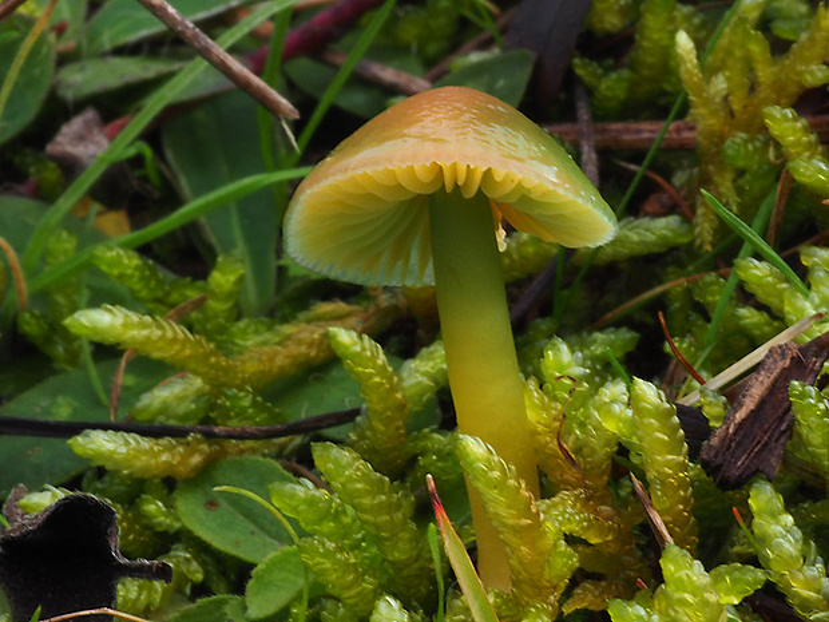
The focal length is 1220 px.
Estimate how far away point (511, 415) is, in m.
0.093
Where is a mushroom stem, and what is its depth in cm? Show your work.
Position in the image: (482, 353)
Opposite edges: (457, 193), (510, 582)
Span in the image = √((510 − 457)² + (582 − 193)²) = 393 px
Real span ≈ 3.0 cm
Depth = focal length × real span / span in the image = 1220 × 3.0 / 393 = 9.3 cm
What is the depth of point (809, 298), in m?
0.099
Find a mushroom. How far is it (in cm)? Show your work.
Position in the image: (449, 244)
Opposite edges: (413, 99), (506, 585)
Span in the image = √((506 − 413)² + (585 − 99)²) = 495 px
Real span ≈ 3.7 cm
Depth = focal length × real span / span in the image = 1220 × 3.7 / 495 = 9.1 cm
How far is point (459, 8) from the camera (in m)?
0.142
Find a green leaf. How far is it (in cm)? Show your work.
Position in the image: (219, 163)
Opposite edges: (203, 105), (268, 305)
Span in the image = √((268 − 203)² + (305 − 105)²) = 210 px
Real span ≈ 2.3 cm
Depth = focal length × real span / span in the image = 1220 × 2.3 / 210 = 13.4 cm
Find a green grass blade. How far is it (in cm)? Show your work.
Position in the image: (165, 224)
Opposite edges: (28, 285), (306, 167)
Span in the image = √((306 − 28)² + (285 − 167)²) = 302 px
Real span ≈ 2.8 cm
Depth = focal length × real span / span in the image = 1220 × 2.8 / 302 = 11.3 cm
